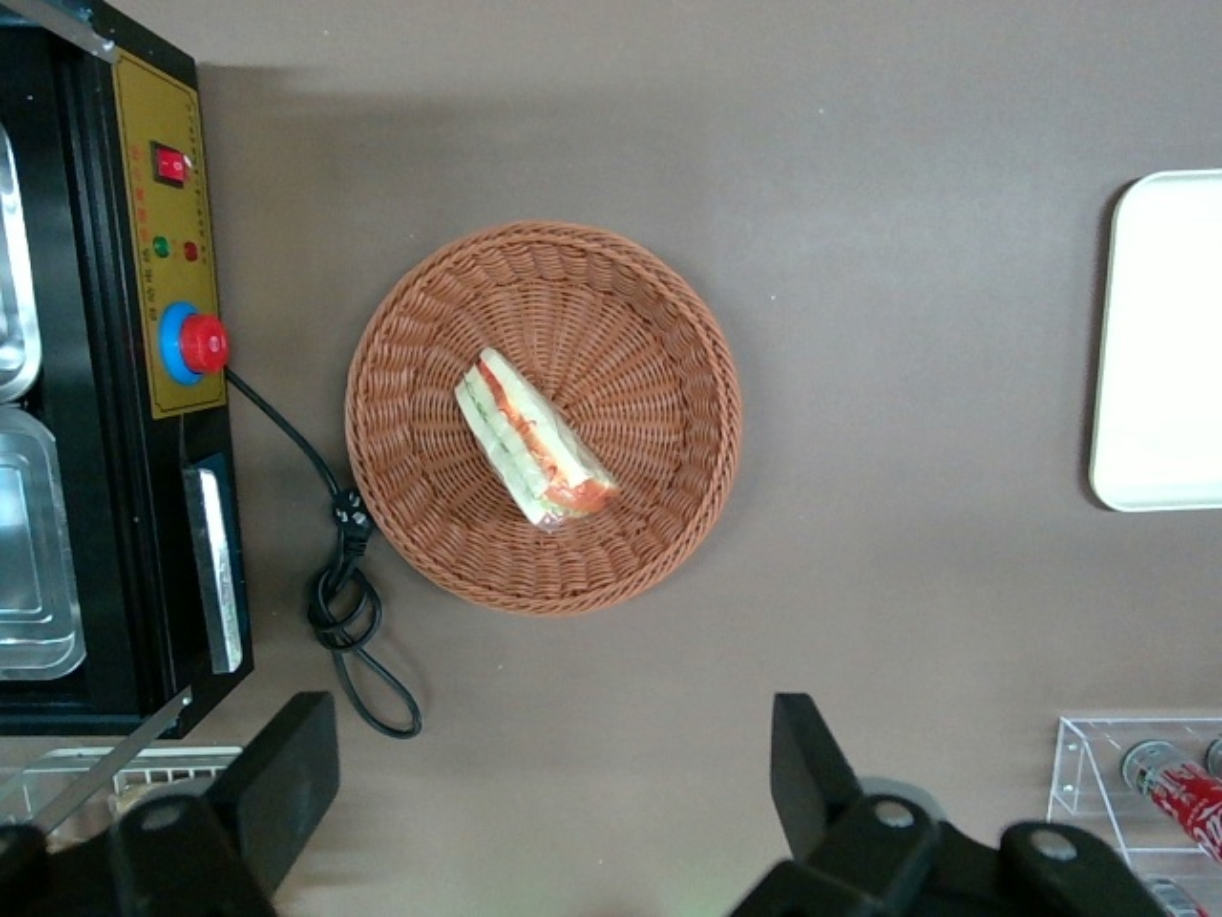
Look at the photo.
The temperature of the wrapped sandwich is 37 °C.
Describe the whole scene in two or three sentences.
A wrapped sandwich lies in a round brown wicker basket on a plain grey-brown surface. To the left is a black appliance with a gold control panel and a coiled black cord, while a white tray sits at the right and a clear rack holding cans is in the lower right corner. Two black gripper fingers reach in from the bottom edge.
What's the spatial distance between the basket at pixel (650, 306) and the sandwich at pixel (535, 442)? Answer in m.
approximately 0.139 metres
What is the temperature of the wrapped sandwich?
The wrapped sandwich is at 37 °C.
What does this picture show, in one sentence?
It shows a robot gripper's view of a packaged sandwich in a woven basket, with a black appliance on one side and a white tray on the other.
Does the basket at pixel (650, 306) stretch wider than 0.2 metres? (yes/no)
yes
